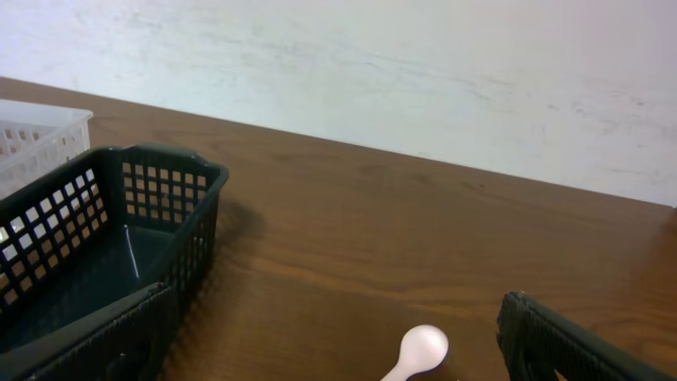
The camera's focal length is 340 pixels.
* **the black container at (x=109, y=225) depth estimate (cm):** 32.9
* **TCP correction for the white spoon at (x=424, y=347) (cm; use signs: + is right and up):** (+7.2, -16.1)
* **L/R offset from the jaws to the white basket at (x=26, y=158) (cm; positive means right):** -26.3
* **the white basket at (x=26, y=158) offset from fingertips along pointing direction (cm):** 19.9
* **lateral correction for the black container at (x=109, y=225):** left
